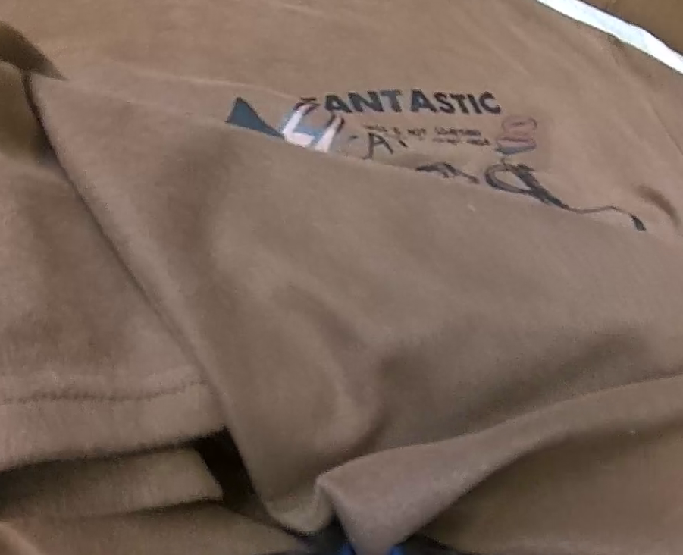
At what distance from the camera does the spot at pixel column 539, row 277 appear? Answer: 166 mm
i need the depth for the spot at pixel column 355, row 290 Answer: 150 mm
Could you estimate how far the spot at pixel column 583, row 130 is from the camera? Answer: 312 mm
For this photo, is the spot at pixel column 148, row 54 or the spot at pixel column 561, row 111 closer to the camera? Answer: the spot at pixel column 148, row 54
